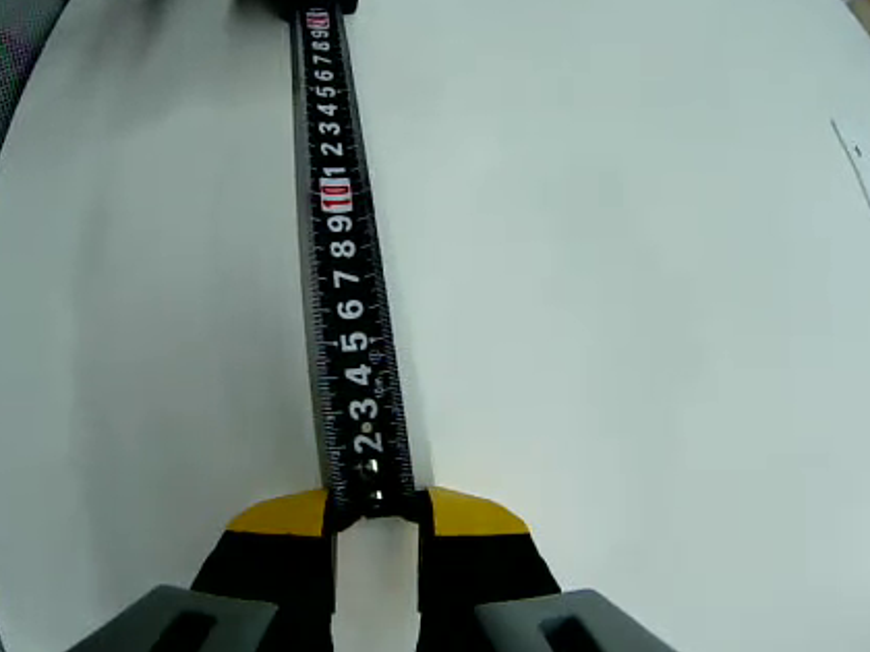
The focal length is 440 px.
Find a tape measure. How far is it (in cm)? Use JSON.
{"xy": [355, 357], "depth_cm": 11.8}
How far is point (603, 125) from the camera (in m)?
0.161
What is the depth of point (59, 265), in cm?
15.0
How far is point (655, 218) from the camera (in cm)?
14.8
